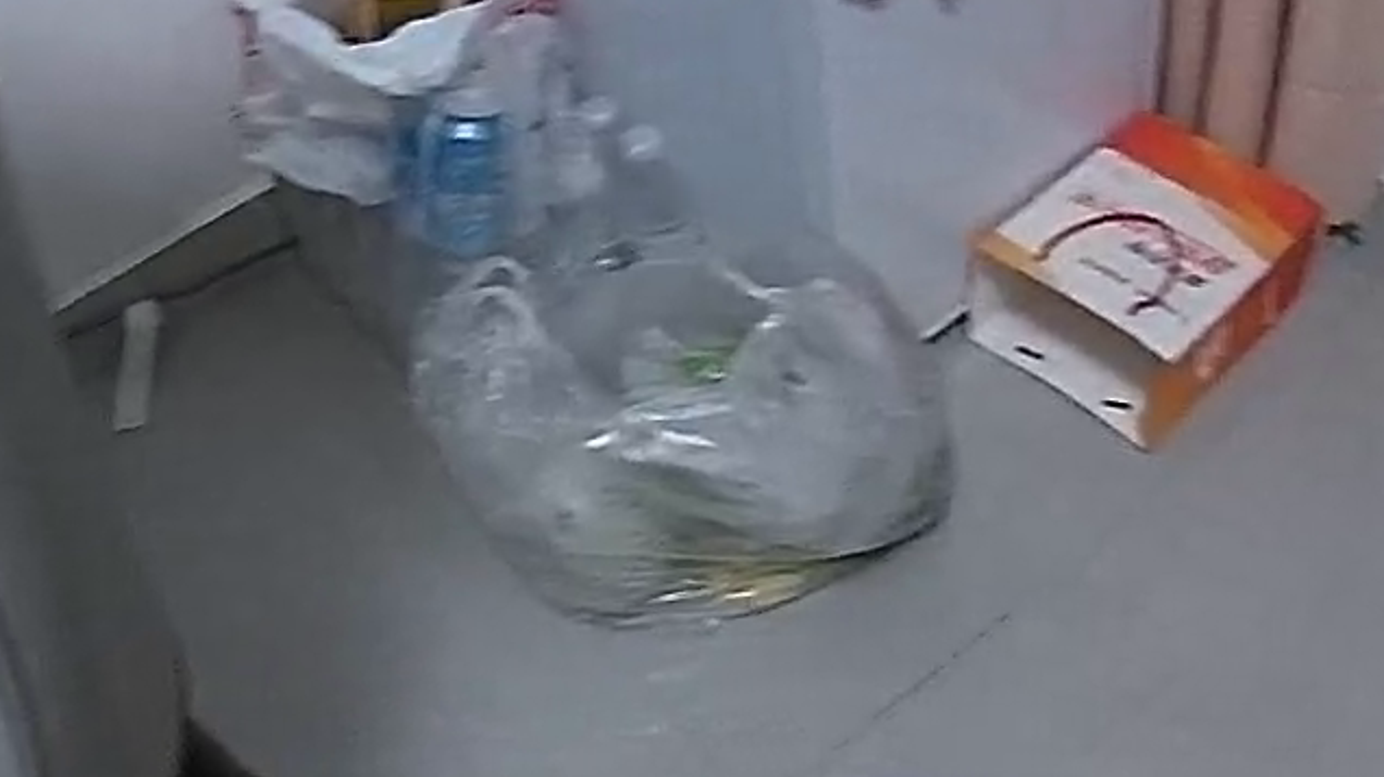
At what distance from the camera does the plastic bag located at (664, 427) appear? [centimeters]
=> 89.4 cm.
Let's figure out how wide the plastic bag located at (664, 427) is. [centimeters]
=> 34.8 cm.
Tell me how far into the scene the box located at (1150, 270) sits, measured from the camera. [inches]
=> 39.3 in.
